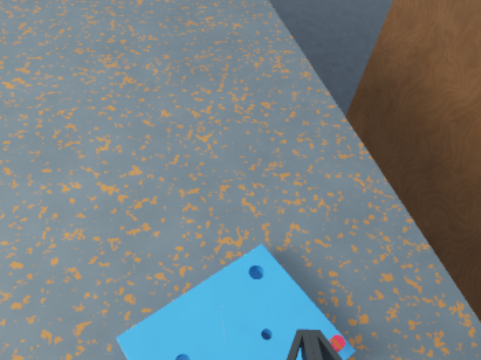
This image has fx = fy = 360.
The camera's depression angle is 50 deg.
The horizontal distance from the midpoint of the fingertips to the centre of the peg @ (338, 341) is 5 cm.
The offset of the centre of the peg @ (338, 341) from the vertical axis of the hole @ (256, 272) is 7 cm.
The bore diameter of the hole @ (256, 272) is 1 cm.
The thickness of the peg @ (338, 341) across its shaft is 1 cm.
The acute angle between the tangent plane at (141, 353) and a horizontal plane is 0 deg.
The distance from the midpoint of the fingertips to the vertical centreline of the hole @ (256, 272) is 7 cm.
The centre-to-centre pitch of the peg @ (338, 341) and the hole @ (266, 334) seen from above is 4 cm.
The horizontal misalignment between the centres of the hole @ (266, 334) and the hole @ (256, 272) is 4 cm.
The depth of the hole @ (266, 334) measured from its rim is 1 cm.
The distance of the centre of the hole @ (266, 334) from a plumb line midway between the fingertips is 3 cm.
